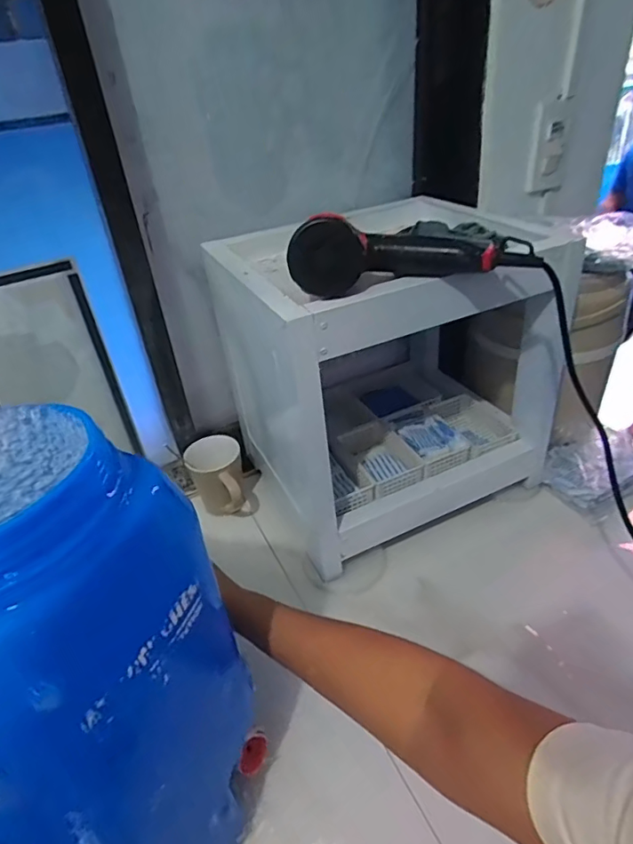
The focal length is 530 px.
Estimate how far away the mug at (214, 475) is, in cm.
75.6
